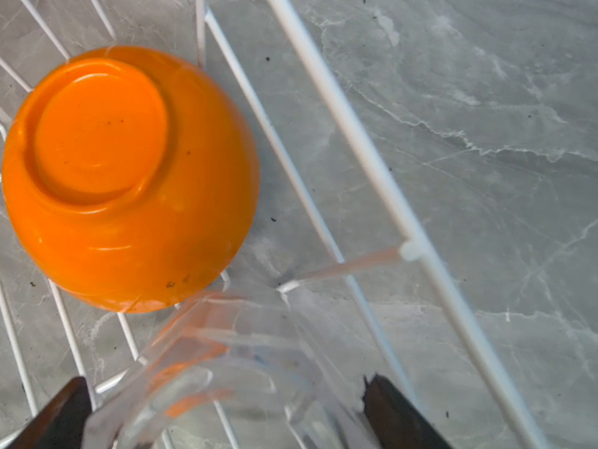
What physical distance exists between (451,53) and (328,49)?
0.069 metres

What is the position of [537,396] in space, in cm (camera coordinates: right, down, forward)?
(10.7, 7.3, 20.5)

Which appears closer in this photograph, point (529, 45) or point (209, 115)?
point (209, 115)

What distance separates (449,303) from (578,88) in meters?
0.203

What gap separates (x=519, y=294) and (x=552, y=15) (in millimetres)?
150

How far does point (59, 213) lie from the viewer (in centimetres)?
11.3

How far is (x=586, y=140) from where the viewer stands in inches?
8.86

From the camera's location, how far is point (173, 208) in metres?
0.125

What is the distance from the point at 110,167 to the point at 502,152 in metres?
0.200

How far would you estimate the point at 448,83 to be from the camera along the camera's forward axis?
8.70 inches

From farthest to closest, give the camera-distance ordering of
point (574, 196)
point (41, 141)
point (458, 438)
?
point (574, 196), point (458, 438), point (41, 141)

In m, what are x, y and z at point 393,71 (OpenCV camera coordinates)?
(0.052, -0.083, 0.218)

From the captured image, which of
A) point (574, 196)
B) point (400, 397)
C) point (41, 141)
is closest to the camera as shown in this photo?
point (400, 397)

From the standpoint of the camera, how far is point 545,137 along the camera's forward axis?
223mm

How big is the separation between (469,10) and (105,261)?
0.779ft

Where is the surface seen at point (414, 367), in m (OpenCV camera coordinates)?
(0.053, 0.064, 0.200)

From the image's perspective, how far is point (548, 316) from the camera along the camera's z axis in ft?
0.691

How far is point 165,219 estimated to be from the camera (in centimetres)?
12.5

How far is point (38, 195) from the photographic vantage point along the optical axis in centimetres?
11.2

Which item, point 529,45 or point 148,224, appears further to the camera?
point 529,45

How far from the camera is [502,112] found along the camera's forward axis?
22.2cm

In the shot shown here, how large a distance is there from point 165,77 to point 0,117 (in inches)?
5.62

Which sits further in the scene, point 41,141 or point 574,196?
point 574,196
